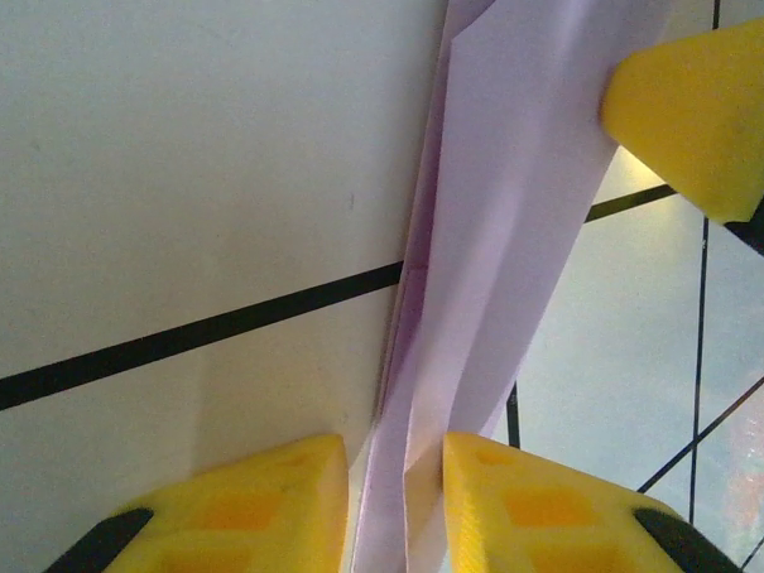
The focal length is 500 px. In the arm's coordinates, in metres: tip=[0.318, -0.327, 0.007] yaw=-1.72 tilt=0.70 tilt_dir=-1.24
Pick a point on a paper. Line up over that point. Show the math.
Paper: at (517, 149)
Where the gripper would land: (378, 447)
Offset right in the picture ≈ 0.033 m
Offset up in the picture ≈ 0.058 m
Picture right, in the arm's axes = (cos(yaw), sin(yaw)) = (cos(-1.72), sin(-1.72)) = (-0.149, -0.989)
Picture up, in the arm's axes = (-sin(yaw), cos(yaw)) = (0.989, -0.149)
Move = offset right × picture right + offset up × picture up = 0.033 × (-0.149, -0.989) + 0.058 × (0.989, -0.149) = (0.052, -0.041) m
Goal = tip + move = (0.318, -0.327) + (0.052, -0.041) = (0.370, -0.368) m
Distance to move = √(0.052² + (-0.041)²) = 0.066 m
Lined up already (within 0.02 m)? 0.066 ≥ 0.02, so no
